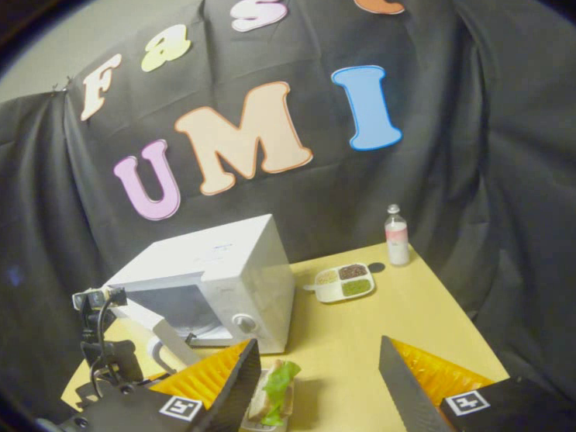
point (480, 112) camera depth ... 54.1 centimeters
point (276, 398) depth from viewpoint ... 25.0 centimeters
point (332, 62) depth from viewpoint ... 57.7 centimeters
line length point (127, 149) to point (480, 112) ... 120.6 centimeters
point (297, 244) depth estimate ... 80.5 centimeters
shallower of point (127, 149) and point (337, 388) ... point (337, 388)
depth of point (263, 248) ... 51.7 centimeters
